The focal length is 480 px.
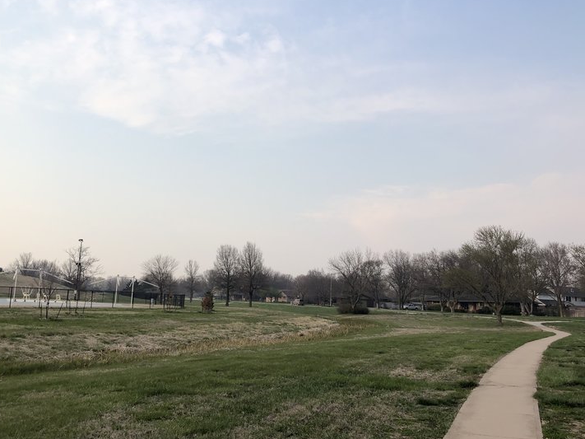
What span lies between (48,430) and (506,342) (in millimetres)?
21160

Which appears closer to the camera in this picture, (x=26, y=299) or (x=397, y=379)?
(x=397, y=379)

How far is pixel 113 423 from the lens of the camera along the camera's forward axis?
697 cm

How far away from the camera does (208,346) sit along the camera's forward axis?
76.2 feet

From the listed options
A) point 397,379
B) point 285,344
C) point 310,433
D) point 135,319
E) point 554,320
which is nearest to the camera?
point 310,433

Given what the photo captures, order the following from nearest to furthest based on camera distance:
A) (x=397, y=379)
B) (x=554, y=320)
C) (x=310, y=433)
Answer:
(x=310, y=433) → (x=397, y=379) → (x=554, y=320)

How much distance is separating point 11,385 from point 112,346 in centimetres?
1138

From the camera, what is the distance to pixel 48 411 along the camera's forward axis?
305 inches

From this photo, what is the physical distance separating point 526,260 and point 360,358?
160 ft

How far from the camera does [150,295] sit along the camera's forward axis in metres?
78.3

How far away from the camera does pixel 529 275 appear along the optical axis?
67862 millimetres

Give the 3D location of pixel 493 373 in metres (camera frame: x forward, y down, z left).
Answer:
(12.47, 4.03, -5.25)

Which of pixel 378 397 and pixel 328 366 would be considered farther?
pixel 328 366

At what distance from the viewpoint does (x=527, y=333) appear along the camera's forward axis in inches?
1208

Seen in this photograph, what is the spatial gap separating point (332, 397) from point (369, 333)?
22036 millimetres

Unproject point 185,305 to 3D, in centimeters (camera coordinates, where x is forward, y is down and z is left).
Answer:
(6975, 1283, 1584)

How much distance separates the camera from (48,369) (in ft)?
52.4

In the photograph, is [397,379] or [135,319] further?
[135,319]

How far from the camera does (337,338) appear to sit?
83.5 feet

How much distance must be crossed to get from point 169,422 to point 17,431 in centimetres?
205

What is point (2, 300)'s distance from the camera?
5605 centimetres

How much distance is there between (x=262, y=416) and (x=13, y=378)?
33.4 ft

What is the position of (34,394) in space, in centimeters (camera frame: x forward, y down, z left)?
(967, 362, 536)
